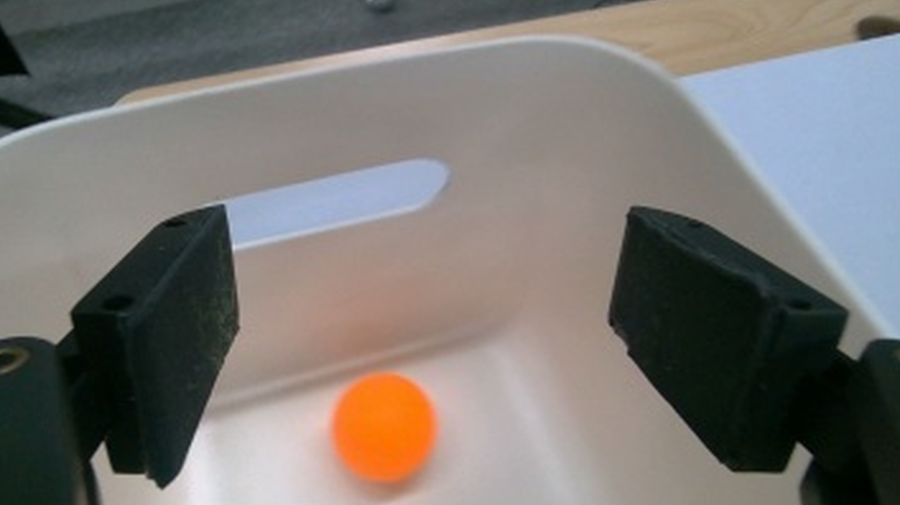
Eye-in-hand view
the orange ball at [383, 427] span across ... 4.0 centimetres
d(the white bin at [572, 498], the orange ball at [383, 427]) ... 8.2 centimetres
